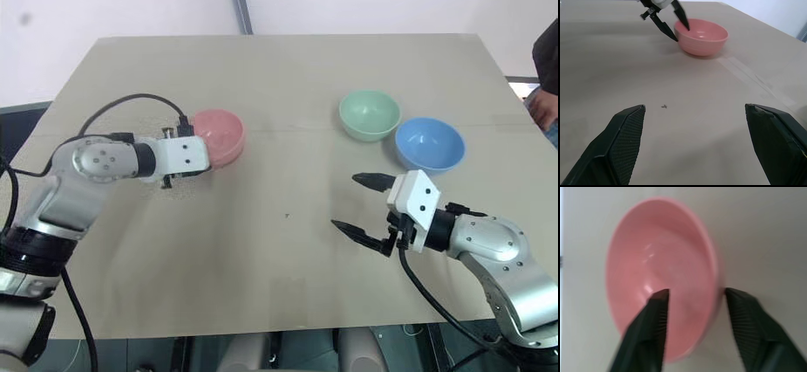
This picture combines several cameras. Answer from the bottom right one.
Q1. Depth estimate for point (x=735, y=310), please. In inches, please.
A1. about 3.3 inches

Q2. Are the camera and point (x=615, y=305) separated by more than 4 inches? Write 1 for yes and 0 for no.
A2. 1

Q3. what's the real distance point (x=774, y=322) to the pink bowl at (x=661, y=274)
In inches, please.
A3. about 5.0 inches

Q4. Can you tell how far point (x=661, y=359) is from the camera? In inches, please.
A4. about 3.1 inches

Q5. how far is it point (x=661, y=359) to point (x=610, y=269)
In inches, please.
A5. about 4.9 inches

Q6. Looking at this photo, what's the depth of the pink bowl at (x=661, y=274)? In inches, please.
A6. about 6.8 inches

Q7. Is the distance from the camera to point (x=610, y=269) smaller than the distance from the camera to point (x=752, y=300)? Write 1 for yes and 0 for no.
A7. 0

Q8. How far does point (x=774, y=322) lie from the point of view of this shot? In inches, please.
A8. about 2.6 inches

